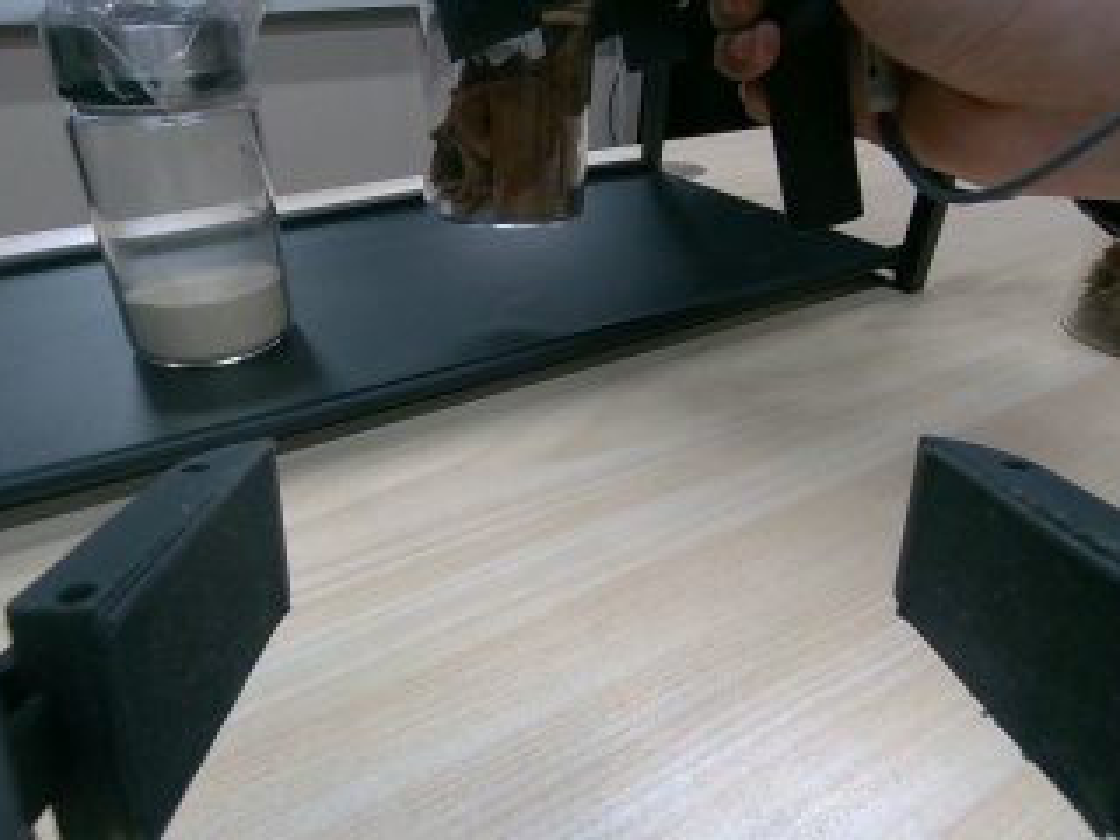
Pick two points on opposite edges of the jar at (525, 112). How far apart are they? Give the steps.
Real span ≈ 5.8 cm
Opposite edges: (428, 112), (586, 112)
Span in the image = 586 - 428 = 158 px
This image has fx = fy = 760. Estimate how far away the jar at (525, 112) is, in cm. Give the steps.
Distance = focal length · real span / span in the image = 760 · 5.8 / 158 = 27.9 cm
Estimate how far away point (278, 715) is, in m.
0.15
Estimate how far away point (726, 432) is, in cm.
24.4
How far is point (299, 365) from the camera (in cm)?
26.4
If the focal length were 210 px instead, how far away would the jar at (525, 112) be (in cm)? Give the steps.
Distance = focal length · real span / span in the image = 210 · 5.8 / 158 = 7.7 cm
